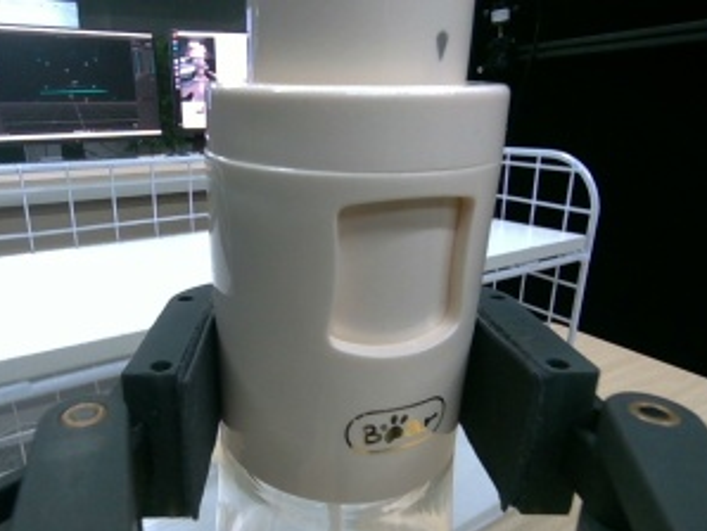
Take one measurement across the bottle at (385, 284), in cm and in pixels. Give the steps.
Physical size ≈ 3.9 cm
Endpoints: (214, 284), (480, 284)
Size in the image = 480 − 214 = 266 px
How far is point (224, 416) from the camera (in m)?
0.088
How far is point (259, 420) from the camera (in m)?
0.078
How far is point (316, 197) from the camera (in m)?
0.063
